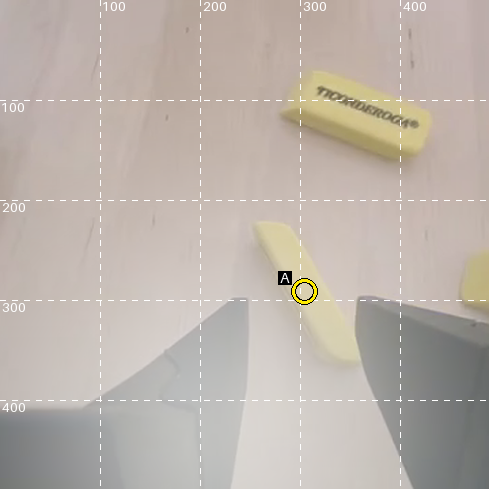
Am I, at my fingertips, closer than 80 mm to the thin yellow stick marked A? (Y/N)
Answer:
Y
